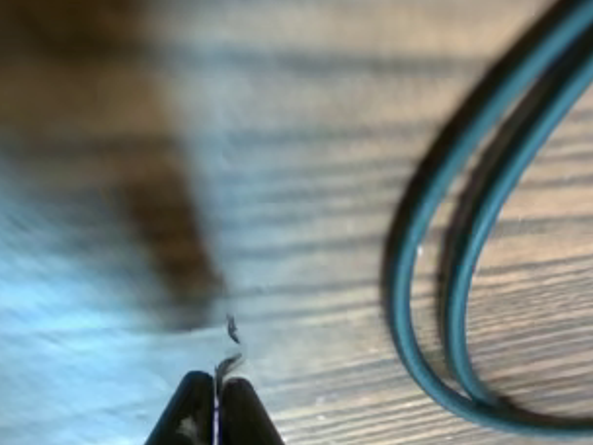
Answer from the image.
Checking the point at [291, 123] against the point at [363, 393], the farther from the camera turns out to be the point at [363, 393].
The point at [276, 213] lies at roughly 90 millimeters from the camera.
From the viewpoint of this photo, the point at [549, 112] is 92 millimeters away.
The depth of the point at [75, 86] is 67 millimeters.
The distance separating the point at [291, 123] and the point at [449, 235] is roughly 39 millimeters.
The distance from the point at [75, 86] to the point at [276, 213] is 34 millimeters.
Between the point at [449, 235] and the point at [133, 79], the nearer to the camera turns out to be the point at [133, 79].
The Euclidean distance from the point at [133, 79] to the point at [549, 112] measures 58 millimeters.
